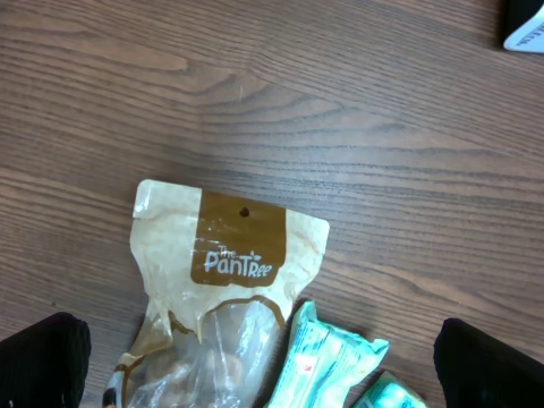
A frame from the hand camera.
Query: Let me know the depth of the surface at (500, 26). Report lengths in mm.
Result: approx. 316 mm
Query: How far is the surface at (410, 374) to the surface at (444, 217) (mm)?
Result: approx. 139 mm
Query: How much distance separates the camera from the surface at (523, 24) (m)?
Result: approx. 0.284 m
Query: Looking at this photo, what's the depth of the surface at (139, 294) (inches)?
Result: approx. 11.6 in
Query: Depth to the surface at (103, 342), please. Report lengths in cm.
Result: approx. 29.4 cm
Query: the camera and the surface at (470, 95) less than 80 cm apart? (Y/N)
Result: Y
